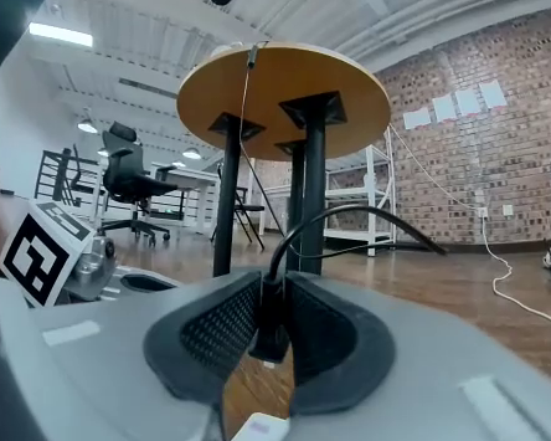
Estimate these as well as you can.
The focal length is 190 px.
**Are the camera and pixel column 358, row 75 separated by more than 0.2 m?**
Yes

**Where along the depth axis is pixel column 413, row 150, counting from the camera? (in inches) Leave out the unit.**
57.2

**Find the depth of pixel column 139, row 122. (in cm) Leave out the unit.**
365.5

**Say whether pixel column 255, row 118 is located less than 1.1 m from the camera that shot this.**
Yes

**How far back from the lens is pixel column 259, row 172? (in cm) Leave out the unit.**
364.0

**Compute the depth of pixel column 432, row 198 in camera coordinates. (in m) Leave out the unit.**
1.360

